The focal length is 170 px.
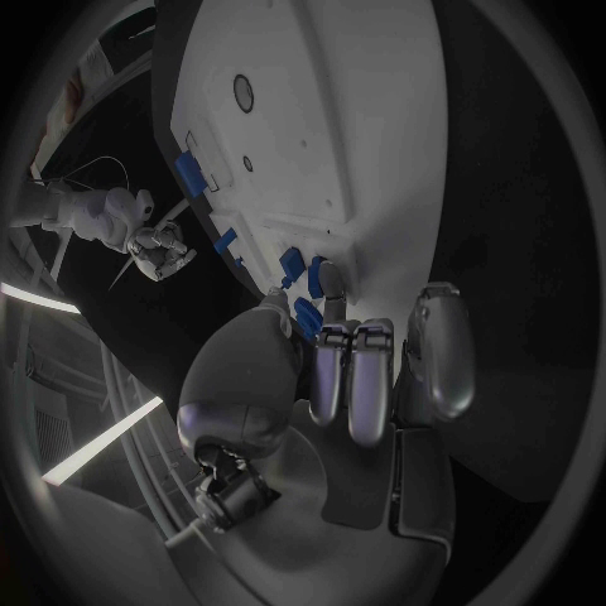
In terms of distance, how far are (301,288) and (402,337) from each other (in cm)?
14.0

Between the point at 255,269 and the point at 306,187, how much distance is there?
0.218m

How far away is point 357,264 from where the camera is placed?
4.77 inches

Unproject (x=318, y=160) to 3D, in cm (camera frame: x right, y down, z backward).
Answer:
(0.7, -6.0, -7.7)

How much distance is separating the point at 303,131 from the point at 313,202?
0.036 m

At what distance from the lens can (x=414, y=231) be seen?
0.074m

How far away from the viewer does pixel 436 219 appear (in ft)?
0.201

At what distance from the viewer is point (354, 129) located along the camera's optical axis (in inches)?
2.45

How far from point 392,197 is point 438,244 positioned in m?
0.030

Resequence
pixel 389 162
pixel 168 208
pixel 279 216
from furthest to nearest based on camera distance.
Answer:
pixel 168 208 → pixel 279 216 → pixel 389 162

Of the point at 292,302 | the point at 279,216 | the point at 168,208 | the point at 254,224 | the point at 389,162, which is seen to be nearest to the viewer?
the point at 389,162

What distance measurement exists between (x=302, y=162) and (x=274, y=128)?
25 mm

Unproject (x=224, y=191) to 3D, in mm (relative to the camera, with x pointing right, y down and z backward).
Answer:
(-118, -132, -211)

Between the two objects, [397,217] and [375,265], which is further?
[375,265]

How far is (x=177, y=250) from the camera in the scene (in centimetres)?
33.3

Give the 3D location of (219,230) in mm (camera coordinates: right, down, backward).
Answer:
(-181, -124, -319)

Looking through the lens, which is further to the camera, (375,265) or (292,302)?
(292,302)

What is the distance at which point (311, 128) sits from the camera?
2.62 inches

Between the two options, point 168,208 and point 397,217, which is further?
point 168,208

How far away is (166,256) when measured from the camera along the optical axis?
332mm

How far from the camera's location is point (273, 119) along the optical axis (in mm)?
76

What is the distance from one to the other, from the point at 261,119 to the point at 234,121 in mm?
37

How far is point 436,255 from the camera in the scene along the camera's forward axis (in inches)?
2.88
